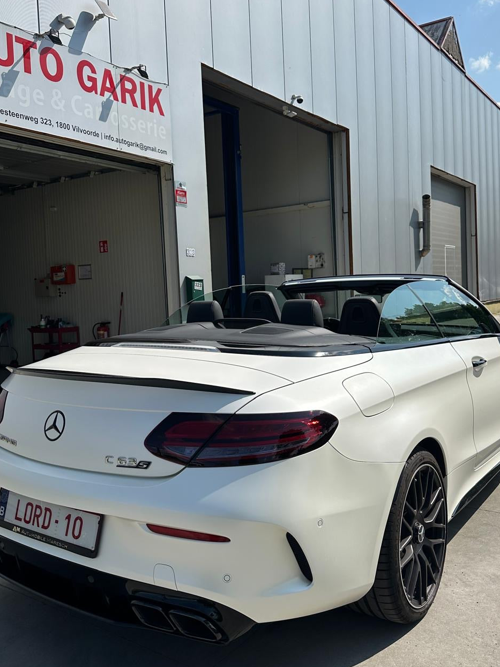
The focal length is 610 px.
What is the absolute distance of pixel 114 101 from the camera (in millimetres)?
6689

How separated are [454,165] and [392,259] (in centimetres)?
590

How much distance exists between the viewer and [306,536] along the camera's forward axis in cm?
186

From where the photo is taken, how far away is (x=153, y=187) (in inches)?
348

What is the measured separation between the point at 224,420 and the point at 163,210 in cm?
609

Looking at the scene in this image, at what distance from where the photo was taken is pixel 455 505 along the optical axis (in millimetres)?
2798

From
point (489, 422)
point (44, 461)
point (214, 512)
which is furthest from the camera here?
point (489, 422)

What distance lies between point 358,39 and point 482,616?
11.6 m

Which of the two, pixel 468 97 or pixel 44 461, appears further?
pixel 468 97

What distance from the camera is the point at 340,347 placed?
2.44 meters

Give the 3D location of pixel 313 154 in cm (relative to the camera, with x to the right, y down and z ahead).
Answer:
(130, -368, 1249)

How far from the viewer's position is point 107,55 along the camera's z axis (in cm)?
663

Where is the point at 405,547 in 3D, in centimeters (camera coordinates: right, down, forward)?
(58, 80, 232)

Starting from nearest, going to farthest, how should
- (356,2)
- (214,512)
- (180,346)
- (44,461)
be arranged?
(214,512) → (44,461) → (180,346) → (356,2)

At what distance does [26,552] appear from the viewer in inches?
82.9

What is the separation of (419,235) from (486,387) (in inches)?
476

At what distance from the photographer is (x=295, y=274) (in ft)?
43.8

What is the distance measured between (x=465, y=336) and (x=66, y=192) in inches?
347

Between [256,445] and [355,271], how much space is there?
10.6 meters

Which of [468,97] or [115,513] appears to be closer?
[115,513]

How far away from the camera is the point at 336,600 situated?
6.48 ft

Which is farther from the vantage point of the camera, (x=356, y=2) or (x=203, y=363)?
(x=356, y=2)

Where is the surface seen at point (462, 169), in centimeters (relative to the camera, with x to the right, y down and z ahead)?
(640, -493, 1823)
